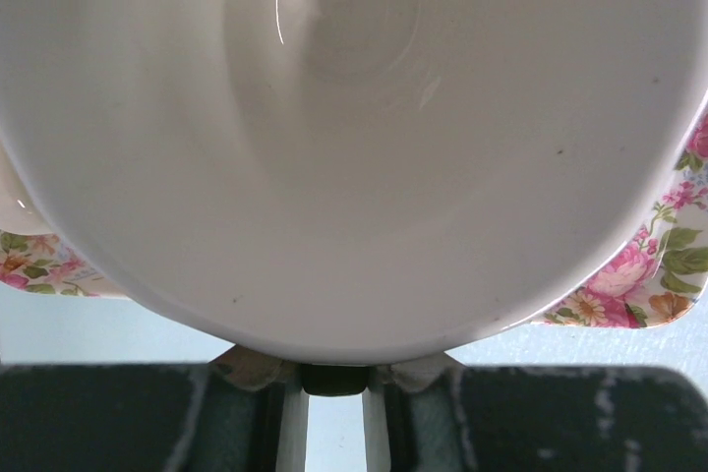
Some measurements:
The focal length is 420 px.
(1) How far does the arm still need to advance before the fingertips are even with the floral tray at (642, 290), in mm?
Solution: 19 mm
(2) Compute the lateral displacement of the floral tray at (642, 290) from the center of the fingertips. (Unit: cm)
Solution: 13.3 cm to the right
